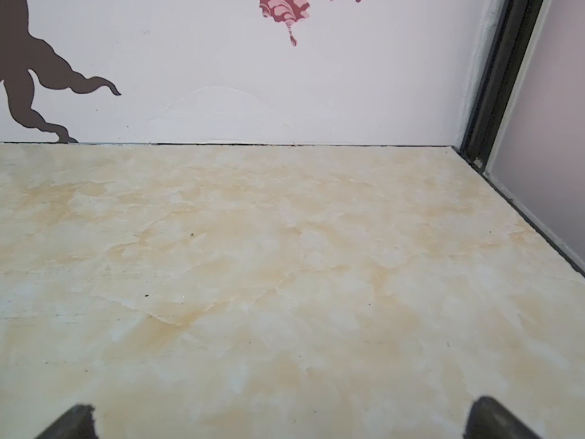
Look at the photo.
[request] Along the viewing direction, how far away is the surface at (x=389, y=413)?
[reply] approx. 22.0 cm
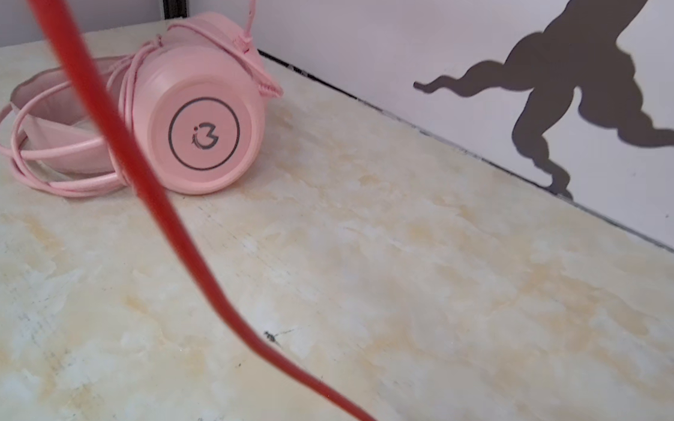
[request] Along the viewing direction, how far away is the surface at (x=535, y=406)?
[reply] approx. 22.4 cm
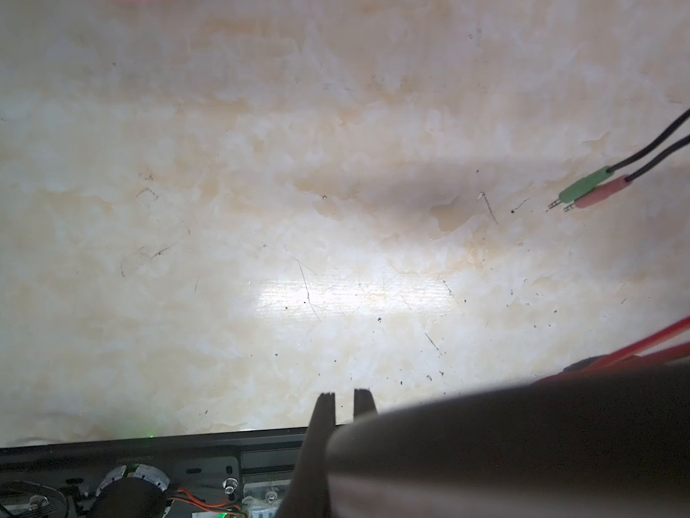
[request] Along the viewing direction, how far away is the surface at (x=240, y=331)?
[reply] approx. 27.6 cm
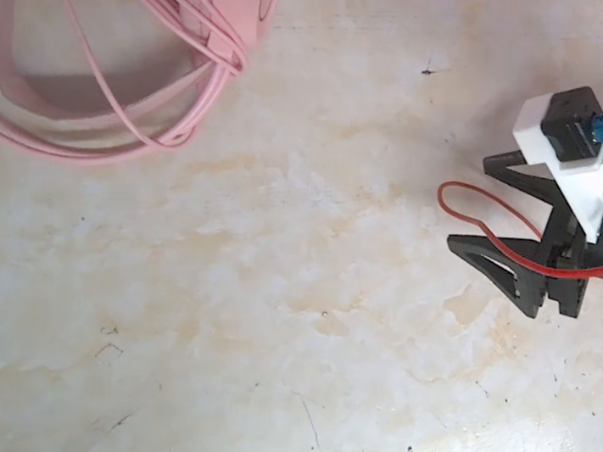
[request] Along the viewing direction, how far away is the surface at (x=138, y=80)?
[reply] approx. 47.4 cm
